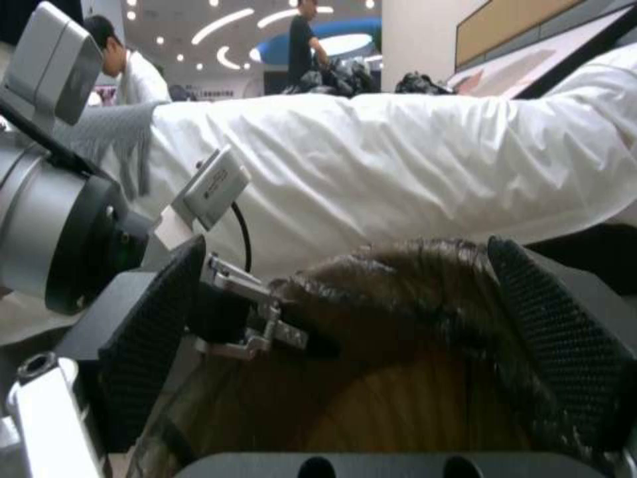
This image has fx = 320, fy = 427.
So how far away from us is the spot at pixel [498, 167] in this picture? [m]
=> 0.609 metres.
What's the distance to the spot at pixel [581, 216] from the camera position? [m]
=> 0.634 metres.
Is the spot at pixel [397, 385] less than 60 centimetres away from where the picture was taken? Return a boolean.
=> True
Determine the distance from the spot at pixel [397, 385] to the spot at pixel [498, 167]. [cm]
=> 50.0 centimetres.
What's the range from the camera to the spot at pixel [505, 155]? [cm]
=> 61.1 centimetres.
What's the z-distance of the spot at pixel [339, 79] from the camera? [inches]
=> 47.5 inches.
